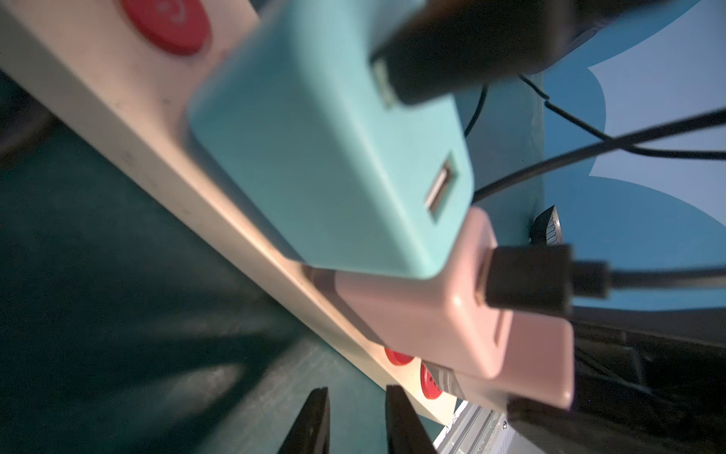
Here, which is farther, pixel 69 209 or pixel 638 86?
pixel 638 86

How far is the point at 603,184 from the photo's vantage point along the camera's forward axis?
0.51 meters

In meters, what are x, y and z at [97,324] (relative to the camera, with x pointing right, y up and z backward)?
(-0.072, -0.021, -0.070)

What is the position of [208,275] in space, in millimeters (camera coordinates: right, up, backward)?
(-53, -11, -89)

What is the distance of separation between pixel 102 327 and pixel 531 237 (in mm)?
526

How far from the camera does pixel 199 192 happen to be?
60 mm

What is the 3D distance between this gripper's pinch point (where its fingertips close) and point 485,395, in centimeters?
5.6

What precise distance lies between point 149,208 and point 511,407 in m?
0.14

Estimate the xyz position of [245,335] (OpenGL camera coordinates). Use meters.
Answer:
(-0.044, -0.034, -0.099)

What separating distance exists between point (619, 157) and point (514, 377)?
64.5 centimetres

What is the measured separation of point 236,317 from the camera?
0.10 metres

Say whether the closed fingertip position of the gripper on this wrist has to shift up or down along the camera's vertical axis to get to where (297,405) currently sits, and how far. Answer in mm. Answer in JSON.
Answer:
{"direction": "down", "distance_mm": 19}

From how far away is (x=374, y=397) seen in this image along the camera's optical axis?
155 millimetres

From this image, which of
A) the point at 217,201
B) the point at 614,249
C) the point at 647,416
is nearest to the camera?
the point at 217,201

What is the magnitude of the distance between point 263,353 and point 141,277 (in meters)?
0.05

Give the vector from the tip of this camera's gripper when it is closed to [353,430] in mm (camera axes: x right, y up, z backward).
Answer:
(-3, -48, -47)

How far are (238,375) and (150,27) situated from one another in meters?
0.10

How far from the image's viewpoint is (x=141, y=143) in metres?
0.06

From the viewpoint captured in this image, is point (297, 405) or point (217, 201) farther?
point (297, 405)

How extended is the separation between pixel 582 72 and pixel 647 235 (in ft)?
1.05

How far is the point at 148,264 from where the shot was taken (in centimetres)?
7.8

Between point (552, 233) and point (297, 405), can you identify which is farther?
point (552, 233)

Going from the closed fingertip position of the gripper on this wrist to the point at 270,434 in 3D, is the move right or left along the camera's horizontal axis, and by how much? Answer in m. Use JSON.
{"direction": "left", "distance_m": 0.037}

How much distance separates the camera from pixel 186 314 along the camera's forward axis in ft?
0.28

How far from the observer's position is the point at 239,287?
97 mm

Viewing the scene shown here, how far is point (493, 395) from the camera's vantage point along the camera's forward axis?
0.10 metres

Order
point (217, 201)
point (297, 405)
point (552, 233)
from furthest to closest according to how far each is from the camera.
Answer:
point (552, 233) → point (297, 405) → point (217, 201)
